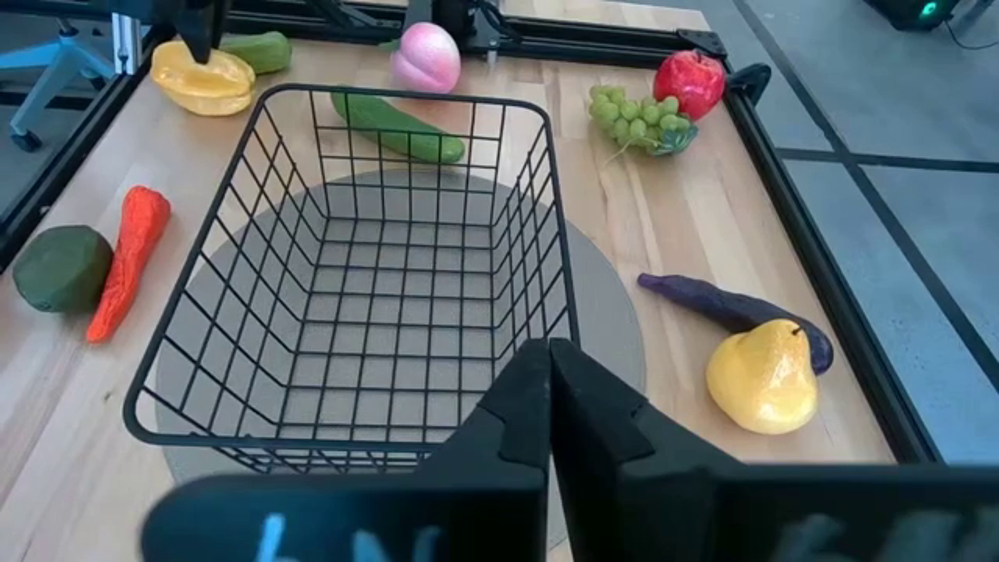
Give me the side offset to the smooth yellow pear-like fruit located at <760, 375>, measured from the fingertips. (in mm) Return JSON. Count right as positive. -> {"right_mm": 176}
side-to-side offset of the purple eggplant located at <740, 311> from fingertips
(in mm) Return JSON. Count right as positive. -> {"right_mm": 196}
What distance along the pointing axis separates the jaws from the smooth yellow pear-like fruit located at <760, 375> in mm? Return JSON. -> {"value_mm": 211}
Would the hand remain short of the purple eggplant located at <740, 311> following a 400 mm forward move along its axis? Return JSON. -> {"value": false}
